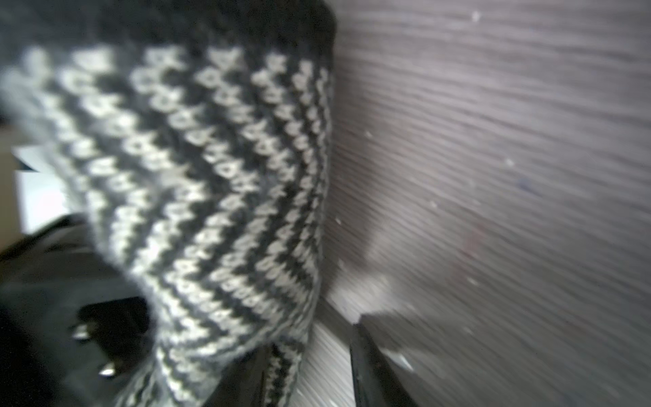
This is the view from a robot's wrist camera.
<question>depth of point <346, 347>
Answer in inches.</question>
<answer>4.0 inches</answer>
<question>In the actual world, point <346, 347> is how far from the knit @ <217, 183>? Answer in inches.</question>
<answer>3.5 inches</answer>
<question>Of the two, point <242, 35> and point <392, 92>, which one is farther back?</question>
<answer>Point <392, 92></answer>
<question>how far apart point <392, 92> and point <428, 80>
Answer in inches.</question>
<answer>0.4 inches</answer>
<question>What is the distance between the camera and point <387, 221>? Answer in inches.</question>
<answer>3.3 inches</answer>
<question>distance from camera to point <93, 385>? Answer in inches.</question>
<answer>3.6 inches</answer>
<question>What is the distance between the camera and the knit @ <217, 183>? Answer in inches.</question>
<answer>2.1 inches</answer>
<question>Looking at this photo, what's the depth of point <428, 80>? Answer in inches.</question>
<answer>2.6 inches</answer>
